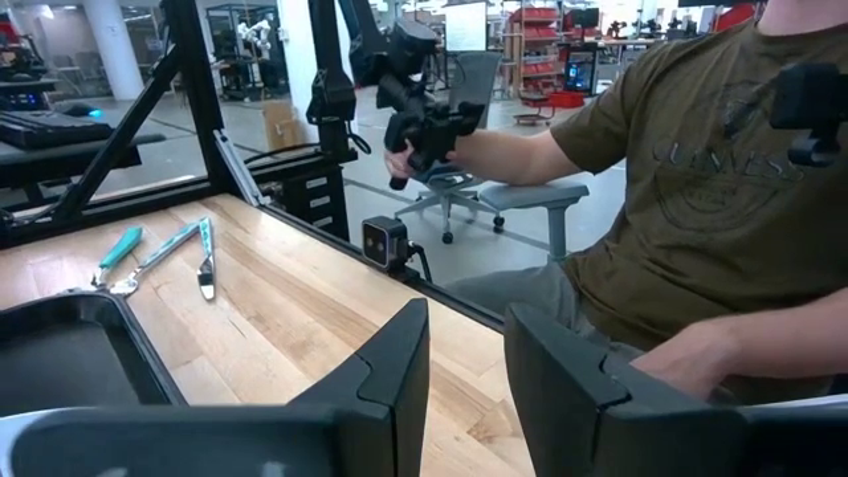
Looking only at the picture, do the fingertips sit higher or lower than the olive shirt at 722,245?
Lower.

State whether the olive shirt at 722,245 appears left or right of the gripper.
Right.

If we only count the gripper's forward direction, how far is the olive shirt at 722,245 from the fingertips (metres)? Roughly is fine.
0.31 m.

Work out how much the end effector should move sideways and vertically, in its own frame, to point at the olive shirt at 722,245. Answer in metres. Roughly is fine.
0.29 m right, 0.10 m down.

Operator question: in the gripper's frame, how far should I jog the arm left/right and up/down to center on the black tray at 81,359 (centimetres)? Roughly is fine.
29 cm left, 15 cm down.

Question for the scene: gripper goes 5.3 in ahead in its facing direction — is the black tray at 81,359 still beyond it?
Yes.

